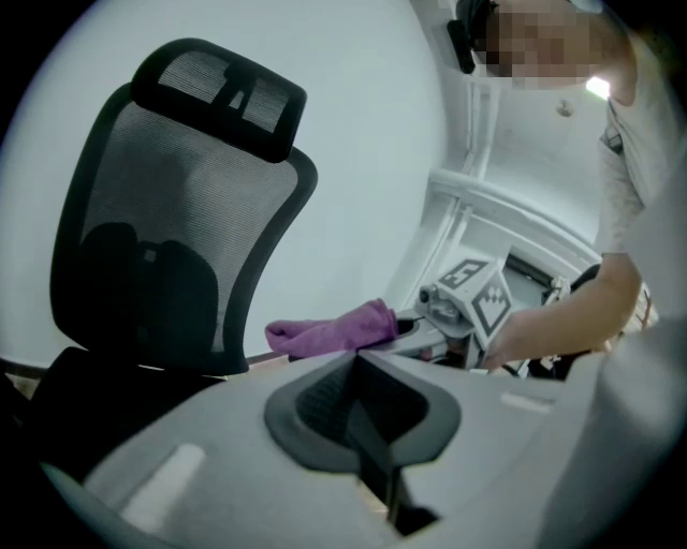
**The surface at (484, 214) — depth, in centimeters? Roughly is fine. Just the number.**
156

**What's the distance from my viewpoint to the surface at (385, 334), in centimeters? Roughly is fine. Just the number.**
17

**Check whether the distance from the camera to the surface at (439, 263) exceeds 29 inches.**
Yes.

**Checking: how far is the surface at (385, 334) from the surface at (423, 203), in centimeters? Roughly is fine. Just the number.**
203

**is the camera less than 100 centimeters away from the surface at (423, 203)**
No.

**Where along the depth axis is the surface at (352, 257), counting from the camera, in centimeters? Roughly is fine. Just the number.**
119

